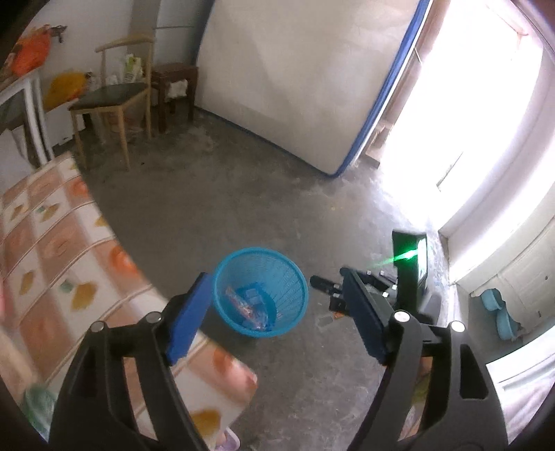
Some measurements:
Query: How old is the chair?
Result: The photo can't show the chair's age.
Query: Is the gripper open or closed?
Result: It's open.
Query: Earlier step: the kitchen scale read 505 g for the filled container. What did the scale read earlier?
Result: 505 g
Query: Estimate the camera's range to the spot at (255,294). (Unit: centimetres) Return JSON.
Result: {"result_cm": 65.4}
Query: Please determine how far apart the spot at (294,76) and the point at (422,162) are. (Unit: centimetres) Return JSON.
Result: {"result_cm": 175.0}
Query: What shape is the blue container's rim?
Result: Round.
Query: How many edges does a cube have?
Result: Twelve.
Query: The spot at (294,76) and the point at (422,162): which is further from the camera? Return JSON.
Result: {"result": "point at (422,162)"}
